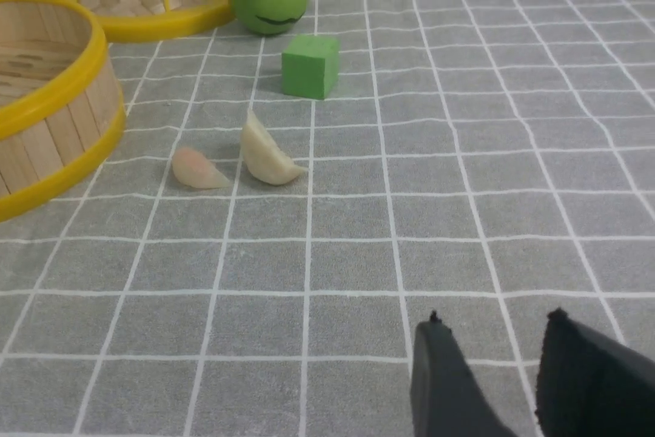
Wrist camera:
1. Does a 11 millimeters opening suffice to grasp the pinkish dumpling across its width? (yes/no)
no
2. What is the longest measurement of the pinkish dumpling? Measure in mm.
35 millimeters
